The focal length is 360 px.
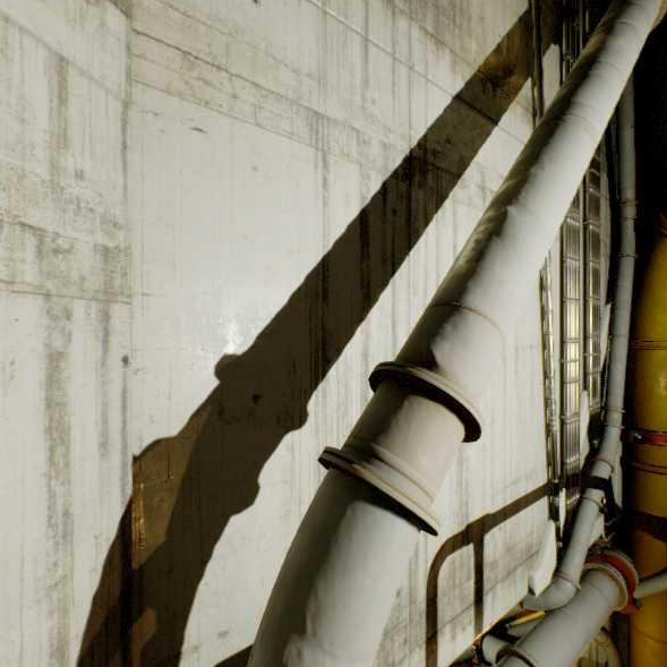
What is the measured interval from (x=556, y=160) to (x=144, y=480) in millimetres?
3389

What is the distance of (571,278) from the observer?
17.7 ft

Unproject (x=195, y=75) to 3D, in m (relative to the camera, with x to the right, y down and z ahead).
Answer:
(-0.85, -1.59, 2.24)

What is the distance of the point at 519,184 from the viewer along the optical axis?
2.48 m

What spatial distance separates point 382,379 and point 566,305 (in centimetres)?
469

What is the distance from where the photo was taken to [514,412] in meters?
4.63

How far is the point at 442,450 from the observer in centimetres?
167

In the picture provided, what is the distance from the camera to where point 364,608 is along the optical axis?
1.41 meters

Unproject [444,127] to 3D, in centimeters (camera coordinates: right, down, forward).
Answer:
(115, -213, 375)

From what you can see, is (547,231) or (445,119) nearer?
(547,231)

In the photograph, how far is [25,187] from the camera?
1527 millimetres

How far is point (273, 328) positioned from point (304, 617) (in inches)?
64.9

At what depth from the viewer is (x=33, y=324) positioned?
61.2 inches

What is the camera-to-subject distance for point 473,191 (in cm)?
407

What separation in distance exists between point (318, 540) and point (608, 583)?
20.7 ft

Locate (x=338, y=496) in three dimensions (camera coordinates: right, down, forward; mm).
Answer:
(21, 709, 1574)

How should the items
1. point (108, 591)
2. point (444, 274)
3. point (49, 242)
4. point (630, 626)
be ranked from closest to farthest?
1. point (49, 242)
2. point (108, 591)
3. point (444, 274)
4. point (630, 626)

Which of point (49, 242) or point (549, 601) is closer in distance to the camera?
point (49, 242)

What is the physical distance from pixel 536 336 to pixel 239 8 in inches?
190

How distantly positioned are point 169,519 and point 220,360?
971mm

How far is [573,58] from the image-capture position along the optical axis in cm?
546

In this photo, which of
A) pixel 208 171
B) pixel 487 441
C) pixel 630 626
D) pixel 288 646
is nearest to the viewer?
pixel 288 646
